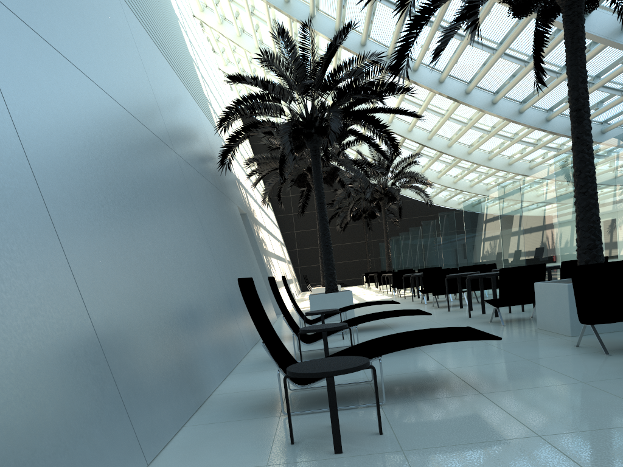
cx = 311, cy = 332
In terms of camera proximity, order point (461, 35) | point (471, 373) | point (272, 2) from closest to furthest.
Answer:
point (471, 373) < point (461, 35) < point (272, 2)

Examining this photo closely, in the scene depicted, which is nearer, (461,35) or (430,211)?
(461,35)

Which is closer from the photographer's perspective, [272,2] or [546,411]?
[546,411]

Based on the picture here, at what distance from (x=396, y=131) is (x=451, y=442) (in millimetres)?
22921

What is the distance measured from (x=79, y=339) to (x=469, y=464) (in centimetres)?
233

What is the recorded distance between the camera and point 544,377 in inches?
181

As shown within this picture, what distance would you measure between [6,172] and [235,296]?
610cm

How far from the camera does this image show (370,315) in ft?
24.5

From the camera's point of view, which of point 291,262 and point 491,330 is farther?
point 291,262

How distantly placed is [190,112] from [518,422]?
10284 millimetres

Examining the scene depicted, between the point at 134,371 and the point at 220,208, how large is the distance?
7771 mm

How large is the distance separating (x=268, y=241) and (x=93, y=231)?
18.0 metres

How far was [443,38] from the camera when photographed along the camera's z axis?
27.5ft

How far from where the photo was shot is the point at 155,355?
4272 millimetres

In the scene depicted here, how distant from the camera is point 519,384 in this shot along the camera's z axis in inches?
175

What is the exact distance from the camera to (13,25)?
12.2ft

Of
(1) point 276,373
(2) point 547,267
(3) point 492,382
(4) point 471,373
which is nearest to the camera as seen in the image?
(3) point 492,382

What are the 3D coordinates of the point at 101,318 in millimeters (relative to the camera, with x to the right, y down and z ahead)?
(-1391, -92, 3519)

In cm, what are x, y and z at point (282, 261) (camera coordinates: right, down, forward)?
(-145, -354, 2665)

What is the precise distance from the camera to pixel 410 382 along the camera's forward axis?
16.4 feet

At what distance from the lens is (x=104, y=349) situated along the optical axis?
340 cm

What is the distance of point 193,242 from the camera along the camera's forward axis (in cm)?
720

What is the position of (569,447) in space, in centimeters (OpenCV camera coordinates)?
(143, 64, 293)
